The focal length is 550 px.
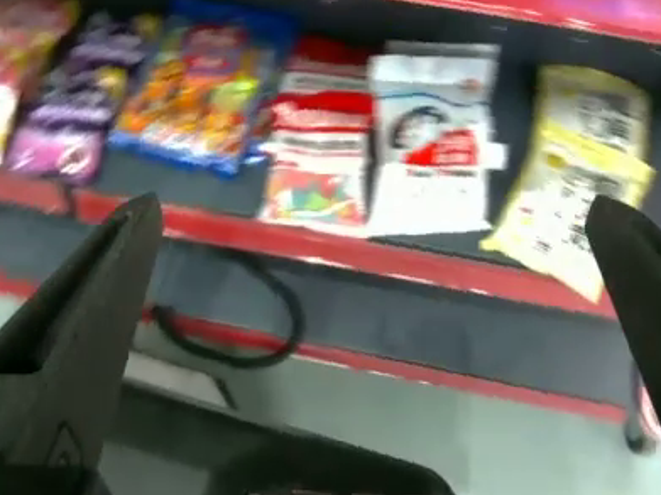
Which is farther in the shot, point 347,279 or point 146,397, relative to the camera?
point 347,279

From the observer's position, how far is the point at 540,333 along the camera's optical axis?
0.994 m

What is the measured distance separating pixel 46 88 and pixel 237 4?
0.876 feet

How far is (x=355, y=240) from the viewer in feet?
2.086

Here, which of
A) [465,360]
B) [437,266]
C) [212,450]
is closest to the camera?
[212,450]

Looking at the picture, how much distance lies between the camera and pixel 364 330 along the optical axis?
0.996m

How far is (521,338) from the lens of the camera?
99.1 cm

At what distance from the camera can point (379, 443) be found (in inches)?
39.99

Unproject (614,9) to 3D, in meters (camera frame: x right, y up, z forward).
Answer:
(0.137, 0.115, 0.264)

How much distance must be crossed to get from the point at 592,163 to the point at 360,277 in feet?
1.562

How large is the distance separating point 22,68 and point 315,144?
0.381 m

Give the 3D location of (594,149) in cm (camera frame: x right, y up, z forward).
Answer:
(31.4, 11.7, 65.9)

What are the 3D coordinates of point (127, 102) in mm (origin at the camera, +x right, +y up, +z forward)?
(-245, 176, 664)

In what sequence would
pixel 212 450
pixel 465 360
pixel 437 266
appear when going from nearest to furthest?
pixel 212 450 < pixel 437 266 < pixel 465 360

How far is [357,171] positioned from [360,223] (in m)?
0.060

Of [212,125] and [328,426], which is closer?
[212,125]

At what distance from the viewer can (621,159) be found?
25.79 inches

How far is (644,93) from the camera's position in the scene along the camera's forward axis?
703 millimetres

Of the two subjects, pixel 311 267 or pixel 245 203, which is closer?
pixel 245 203

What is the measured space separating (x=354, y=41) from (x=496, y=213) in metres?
0.302

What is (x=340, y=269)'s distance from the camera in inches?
40.45

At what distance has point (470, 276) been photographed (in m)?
0.640

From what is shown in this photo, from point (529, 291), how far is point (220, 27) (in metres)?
0.498
